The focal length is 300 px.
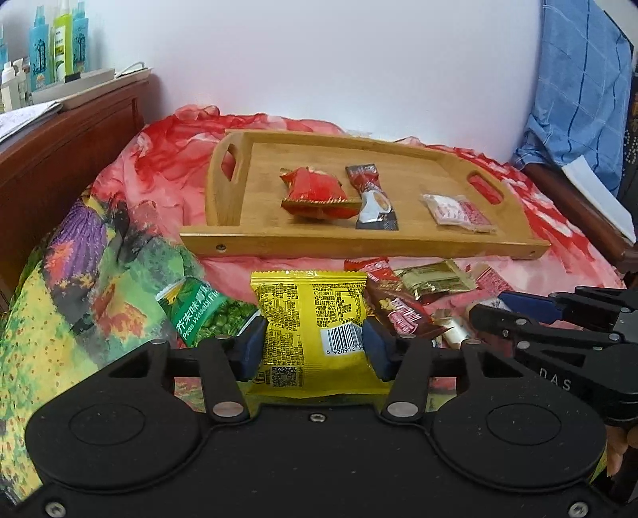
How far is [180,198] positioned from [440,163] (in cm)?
40.1

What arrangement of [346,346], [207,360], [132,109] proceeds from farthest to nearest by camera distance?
[132,109], [346,346], [207,360]

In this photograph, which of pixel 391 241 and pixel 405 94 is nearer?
pixel 391 241

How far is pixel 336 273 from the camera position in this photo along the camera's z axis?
0.603 feet

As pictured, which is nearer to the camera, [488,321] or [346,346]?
[346,346]

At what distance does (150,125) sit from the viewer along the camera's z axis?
51.1 cm

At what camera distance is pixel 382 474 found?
42 mm

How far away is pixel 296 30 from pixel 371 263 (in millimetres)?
565

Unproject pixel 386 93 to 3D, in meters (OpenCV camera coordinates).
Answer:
(0.162, -0.369, 0.613)

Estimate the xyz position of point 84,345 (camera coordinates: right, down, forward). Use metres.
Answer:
(-0.162, 0.065, 0.152)

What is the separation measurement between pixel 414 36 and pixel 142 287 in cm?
70.2

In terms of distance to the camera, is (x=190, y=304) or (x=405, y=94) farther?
(x=405, y=94)

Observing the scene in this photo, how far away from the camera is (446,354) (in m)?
0.09

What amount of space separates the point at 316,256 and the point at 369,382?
4.71 inches

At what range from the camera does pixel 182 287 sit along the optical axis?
0.603 ft

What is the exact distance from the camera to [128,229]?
0.24m

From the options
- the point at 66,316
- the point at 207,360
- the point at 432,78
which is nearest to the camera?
the point at 207,360

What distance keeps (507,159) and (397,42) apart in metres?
0.47

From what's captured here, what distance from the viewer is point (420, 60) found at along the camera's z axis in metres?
0.56

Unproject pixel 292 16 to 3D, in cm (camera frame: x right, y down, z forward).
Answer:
(-5.4, -49.9, 48.4)

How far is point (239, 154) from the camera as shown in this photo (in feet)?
1.13

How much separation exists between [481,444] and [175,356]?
92mm

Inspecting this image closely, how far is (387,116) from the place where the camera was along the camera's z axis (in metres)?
0.65
